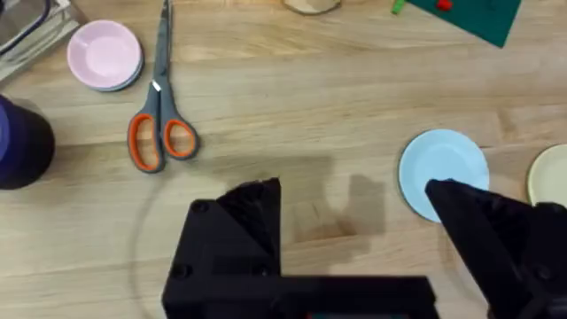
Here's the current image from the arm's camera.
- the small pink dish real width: 8.6 centimetres
